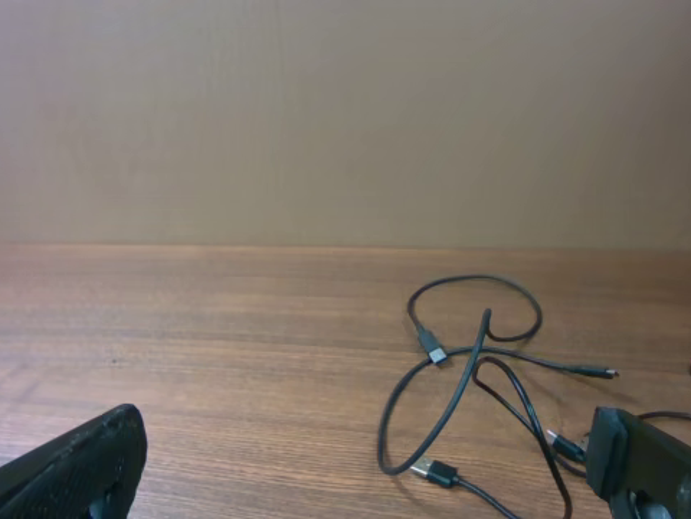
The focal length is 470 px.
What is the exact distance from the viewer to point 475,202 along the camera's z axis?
58.6cm

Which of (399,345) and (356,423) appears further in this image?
(399,345)

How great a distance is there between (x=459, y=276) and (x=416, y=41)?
0.27 metres

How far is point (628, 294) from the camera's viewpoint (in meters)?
0.48

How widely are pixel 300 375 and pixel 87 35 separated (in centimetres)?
50.8

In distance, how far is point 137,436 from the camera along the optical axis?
95 mm

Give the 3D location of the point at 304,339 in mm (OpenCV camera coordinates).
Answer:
(-39, 78, 458)

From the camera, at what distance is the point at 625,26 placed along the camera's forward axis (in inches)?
18.44

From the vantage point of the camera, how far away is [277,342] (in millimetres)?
457

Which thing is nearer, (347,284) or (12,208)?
(347,284)

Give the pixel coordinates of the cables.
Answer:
(432,472)

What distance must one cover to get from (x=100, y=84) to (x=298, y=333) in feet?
1.42

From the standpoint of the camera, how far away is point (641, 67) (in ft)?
1.58

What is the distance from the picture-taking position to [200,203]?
670 mm

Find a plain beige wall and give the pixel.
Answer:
[379,117]

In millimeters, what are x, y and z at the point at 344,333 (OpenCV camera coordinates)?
(0, 73, 459)

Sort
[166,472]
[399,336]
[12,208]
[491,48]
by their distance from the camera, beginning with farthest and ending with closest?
[12,208] → [491,48] → [399,336] → [166,472]

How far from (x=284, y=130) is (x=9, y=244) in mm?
505

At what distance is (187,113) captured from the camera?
0.61m
